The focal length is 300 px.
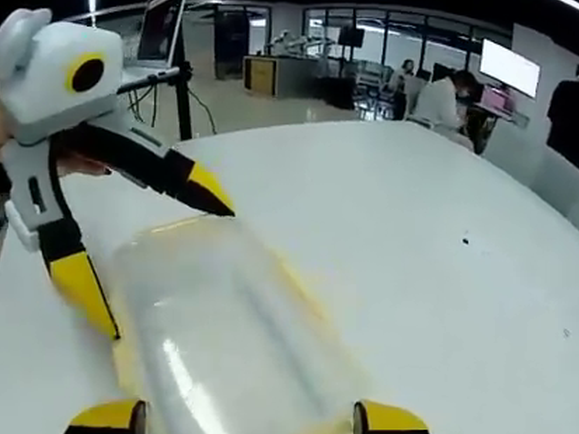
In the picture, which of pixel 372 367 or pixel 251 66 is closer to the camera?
pixel 372 367

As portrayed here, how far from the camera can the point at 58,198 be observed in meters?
0.125

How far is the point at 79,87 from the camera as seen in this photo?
0.125 m

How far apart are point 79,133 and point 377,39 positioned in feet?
20.436

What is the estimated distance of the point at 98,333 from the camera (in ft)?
0.631

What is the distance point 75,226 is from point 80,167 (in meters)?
0.087

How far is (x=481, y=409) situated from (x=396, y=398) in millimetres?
88

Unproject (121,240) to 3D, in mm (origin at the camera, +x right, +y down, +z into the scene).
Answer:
(-190, 22, 297)

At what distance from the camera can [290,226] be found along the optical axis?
13.66 inches

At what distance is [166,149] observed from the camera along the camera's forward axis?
192 millimetres

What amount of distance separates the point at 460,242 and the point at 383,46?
5.923m

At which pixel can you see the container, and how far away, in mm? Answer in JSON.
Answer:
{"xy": [223, 359], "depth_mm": 168}

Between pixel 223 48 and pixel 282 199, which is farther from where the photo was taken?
pixel 223 48

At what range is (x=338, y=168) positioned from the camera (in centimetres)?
51.0

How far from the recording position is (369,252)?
1.055ft

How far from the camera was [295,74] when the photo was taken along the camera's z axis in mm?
4743

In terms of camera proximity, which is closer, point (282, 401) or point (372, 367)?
point (282, 401)

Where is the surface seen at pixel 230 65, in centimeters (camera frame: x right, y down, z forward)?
(-112.7, -332.3, 568.3)
